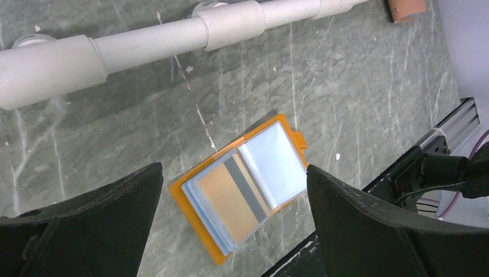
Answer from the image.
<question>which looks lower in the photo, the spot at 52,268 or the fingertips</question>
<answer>the spot at 52,268</answer>
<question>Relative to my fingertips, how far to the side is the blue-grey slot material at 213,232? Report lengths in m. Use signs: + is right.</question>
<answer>-0.026</answer>
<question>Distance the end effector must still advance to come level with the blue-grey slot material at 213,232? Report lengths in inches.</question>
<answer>0.3</answer>
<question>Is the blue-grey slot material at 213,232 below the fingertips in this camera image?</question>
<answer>yes</answer>
